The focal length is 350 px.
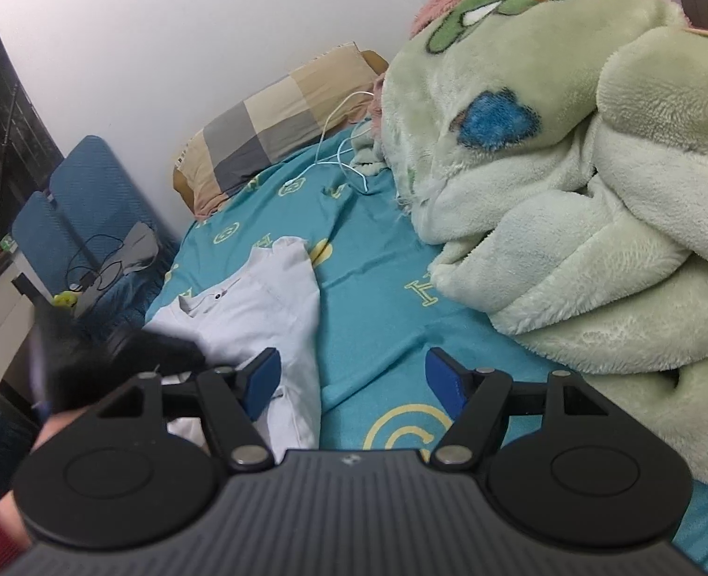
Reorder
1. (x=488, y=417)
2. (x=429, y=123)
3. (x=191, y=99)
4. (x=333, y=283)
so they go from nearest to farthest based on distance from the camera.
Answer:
1. (x=488, y=417)
2. (x=429, y=123)
3. (x=333, y=283)
4. (x=191, y=99)

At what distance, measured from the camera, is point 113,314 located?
3.182ft

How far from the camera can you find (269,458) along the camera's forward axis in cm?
5.9

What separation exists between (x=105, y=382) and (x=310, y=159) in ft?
2.461

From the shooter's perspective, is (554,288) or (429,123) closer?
(554,288)

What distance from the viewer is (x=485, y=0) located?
250 mm

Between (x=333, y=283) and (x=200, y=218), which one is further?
(x=200, y=218)

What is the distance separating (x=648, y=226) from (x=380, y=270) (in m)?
0.324

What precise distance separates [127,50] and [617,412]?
1493 millimetres

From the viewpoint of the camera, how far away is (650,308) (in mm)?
126

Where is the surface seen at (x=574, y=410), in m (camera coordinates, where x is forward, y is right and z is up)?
(0.078, 0.060, -0.034)

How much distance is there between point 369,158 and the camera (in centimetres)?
69.6

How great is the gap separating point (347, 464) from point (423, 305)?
312mm

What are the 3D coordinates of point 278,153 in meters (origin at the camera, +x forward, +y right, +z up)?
(0.904, -0.210, 0.372)

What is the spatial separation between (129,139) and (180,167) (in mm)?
309

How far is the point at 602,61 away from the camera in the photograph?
136mm

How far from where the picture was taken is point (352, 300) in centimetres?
39.8

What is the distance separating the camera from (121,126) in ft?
3.349

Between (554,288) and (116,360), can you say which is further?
(116,360)

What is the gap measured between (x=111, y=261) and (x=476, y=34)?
1375 mm

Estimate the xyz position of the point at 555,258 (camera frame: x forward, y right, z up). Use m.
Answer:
(0.160, 0.105, 0.014)

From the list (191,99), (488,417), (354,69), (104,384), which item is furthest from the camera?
(191,99)

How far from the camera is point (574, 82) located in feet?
0.496
